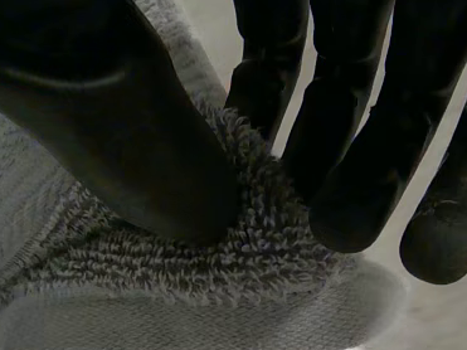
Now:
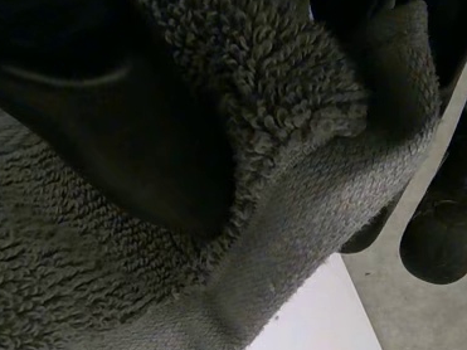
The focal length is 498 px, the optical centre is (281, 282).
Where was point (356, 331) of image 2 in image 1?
out of view
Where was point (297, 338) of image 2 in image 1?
out of view
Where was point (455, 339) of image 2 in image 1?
out of view
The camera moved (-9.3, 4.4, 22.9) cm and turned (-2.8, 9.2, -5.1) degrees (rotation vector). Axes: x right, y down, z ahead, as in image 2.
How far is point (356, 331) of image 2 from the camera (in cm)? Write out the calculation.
In image 1: out of view, so can't triangulate
Depth by eye ≈ 47.4 cm
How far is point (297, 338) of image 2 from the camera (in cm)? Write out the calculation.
In image 1: out of view, so can't triangulate
Depth by eye ≈ 35.2 cm
